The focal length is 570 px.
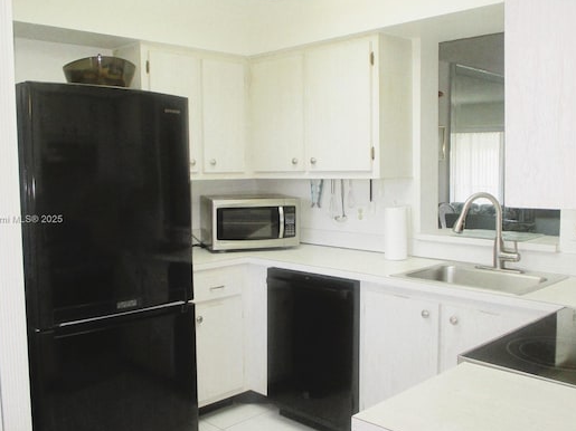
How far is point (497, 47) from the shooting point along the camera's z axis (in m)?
3.88

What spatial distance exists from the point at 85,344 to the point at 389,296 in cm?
135

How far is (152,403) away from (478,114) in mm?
3788

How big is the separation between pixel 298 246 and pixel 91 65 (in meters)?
1.58

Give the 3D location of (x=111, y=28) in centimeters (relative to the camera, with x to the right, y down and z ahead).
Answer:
(-90, -96, 291)

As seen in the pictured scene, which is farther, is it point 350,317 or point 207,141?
point 207,141

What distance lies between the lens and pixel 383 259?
3079mm

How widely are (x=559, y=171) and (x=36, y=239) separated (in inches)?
75.2

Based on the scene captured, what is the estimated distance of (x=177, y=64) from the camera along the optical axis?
319cm

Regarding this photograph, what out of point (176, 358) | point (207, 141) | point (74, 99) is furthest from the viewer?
point (207, 141)

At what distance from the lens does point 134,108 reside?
8.20ft

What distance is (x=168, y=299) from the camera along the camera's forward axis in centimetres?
267

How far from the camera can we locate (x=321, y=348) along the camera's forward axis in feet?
9.46

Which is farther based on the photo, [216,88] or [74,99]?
[216,88]

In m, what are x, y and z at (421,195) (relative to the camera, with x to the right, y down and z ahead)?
(0.73, -0.11, 3.16)

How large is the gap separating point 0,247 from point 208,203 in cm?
139

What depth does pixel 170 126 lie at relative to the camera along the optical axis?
265 cm

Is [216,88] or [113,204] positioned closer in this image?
[113,204]

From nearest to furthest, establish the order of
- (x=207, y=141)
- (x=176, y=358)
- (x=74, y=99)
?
(x=74, y=99) < (x=176, y=358) < (x=207, y=141)

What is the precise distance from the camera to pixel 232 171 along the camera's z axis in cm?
349

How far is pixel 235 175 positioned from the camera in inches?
139

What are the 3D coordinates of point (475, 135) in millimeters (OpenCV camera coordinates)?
(1727, -735, 5297)

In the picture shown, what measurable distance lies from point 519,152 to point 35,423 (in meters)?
2.14
